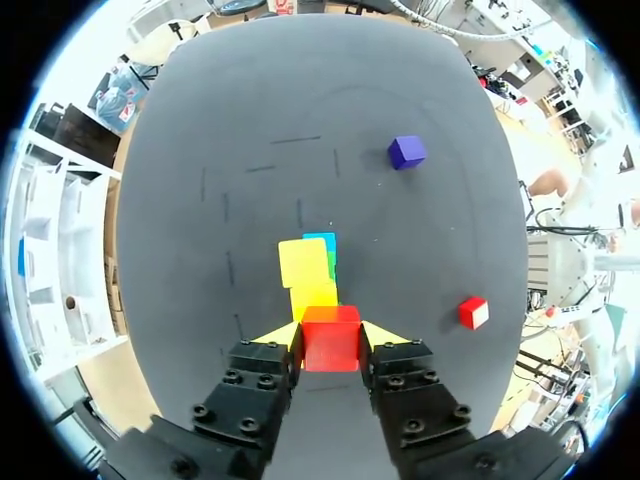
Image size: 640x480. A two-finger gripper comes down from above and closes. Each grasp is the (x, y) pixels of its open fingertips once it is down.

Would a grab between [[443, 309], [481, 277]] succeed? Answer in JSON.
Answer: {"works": false, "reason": "misses"}

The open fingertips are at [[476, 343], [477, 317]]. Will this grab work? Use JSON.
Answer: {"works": false, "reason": "finger_hits_object"}

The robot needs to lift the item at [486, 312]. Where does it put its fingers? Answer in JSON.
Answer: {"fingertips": [[451, 330], [487, 298]]}

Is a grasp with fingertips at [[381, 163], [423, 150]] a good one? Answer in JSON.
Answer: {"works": true}

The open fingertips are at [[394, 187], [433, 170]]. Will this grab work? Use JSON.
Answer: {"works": false, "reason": "slips"}

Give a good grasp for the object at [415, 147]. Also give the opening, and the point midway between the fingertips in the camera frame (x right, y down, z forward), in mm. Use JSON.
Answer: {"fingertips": [[394, 130], [412, 184]], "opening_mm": 76, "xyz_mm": [89, -107, 228]}

